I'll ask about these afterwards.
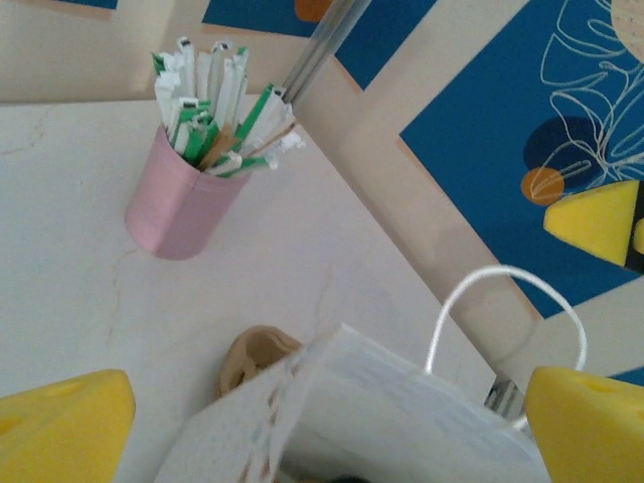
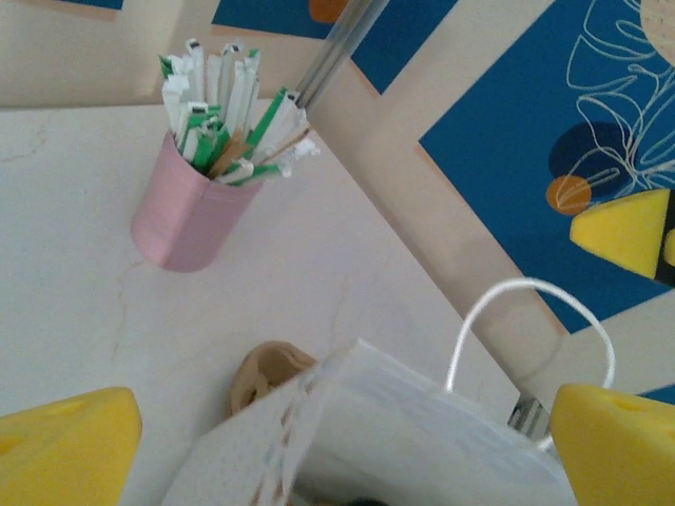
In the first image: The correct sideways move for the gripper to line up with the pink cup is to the left.
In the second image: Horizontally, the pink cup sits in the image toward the left.
